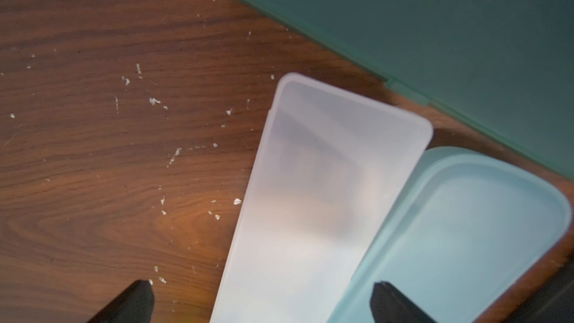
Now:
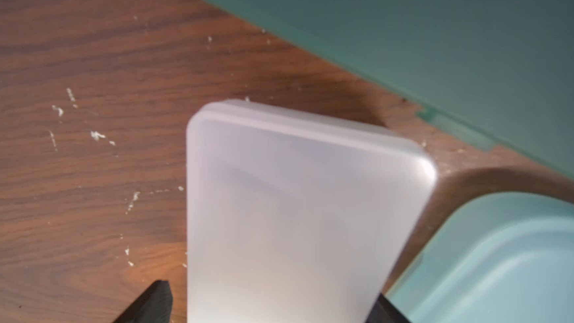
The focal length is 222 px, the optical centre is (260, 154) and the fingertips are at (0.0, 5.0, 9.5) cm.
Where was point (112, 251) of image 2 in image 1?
[149, 201]
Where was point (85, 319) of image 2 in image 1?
[113, 270]
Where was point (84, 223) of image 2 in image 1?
[129, 175]
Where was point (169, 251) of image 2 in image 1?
[198, 200]
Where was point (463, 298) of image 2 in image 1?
[415, 217]
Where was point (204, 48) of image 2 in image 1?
[245, 39]
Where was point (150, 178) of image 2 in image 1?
[191, 136]
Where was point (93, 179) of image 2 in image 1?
[144, 137]
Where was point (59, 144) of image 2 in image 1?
[121, 108]
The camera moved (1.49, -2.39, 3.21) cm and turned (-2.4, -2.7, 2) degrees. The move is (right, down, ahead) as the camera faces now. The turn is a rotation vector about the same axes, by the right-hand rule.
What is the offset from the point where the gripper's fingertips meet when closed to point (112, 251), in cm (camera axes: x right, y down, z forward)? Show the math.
In image 1: (149, 201)
Lens distortion: small
With the camera's turn undone = (149, 201) rotated by (2.4, 2.7, -2) degrees = (164, 194)
Parallax in y = 194 − 251 = -57 px
Pixels from centre = 194 − 154 = 40 px
Depth = (focal length × move down − pixels from centre × move ahead) ÷ parallax = (222 × (-2.39) − 40 × 3.21) ÷ (-57) = (-530.58 − 128.4) ÷ (-57) = -658.98 ÷ (-57) = 11.6 cm
Right of the camera ≈ -7.8 cm
Down from the camera ≈ 4.7 cm
Offset = (right, down, depth) − fingertips = (-7.8, 4.7, 11.6) − (0.0, 5.0, 9.5) = (-7.8, -0.3, 2.1) cm
Would the fingertips close on that exact spot? no
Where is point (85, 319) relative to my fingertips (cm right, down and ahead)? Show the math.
In image 1: (113, 270)
Lens distortion: small
With the camera's turn undone = (113, 270) rotated by (2.4, 2.7, -2) degrees = (134, 260)
Parallax in y = 260 − 319 = -59 px
Pixels from centre = 260 − 154 = 106 px
Depth = (focal length × move down − pixels from centre × move ahead) ÷ parallax = (222 × (-2.39) − 106 × 3.21) ÷ (-59) = (-530.58 − 340.26) ÷ (-59) = -870.84 ÷ (-59) = 14.8 cm
Right of the camera ≈ -11.8 cm
Down from the camera ≈ 10.3 cm
Offset = (right, down, depth) − fingertips = (-11.8, 10.3, 14.8) − (0.0, 5.0, 9.5) = (-11.8, 5.3, 5.3) cm
Would the fingertips close on that exact spot? no
